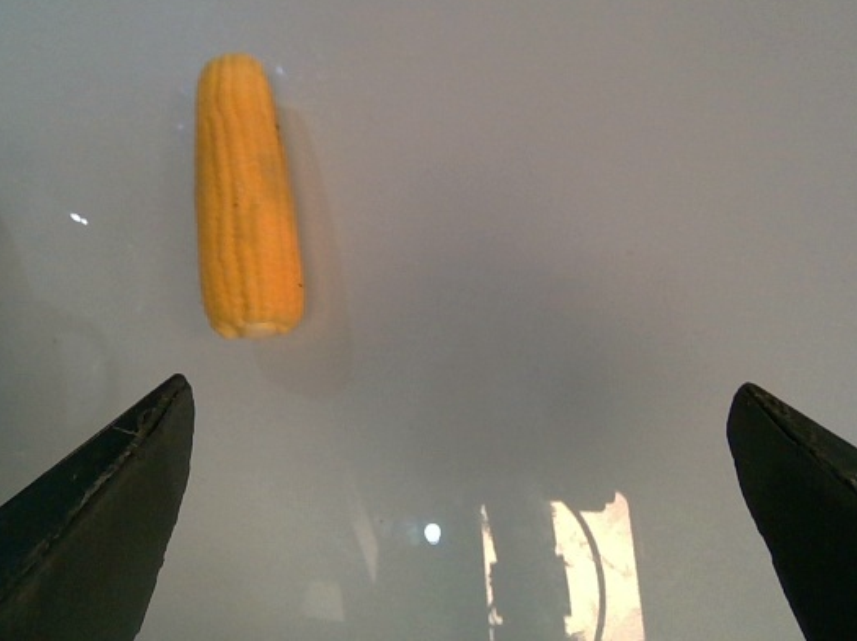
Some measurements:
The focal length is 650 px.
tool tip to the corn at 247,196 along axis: 22 centimeters
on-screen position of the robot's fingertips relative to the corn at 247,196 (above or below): below
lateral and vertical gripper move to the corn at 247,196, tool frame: left 9 centimeters, down 6 centimeters
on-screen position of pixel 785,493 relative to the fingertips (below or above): below
